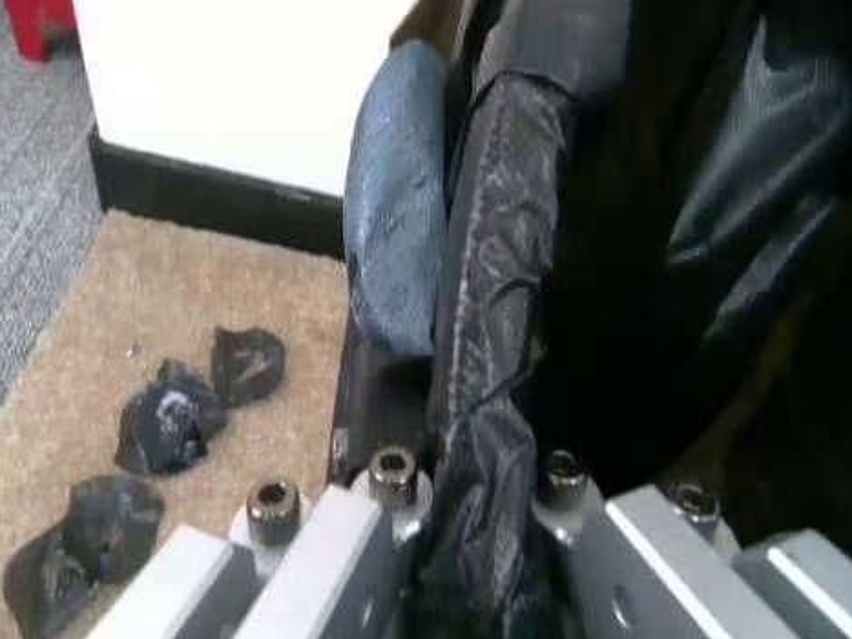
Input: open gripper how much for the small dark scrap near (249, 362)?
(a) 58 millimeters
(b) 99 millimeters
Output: (a)
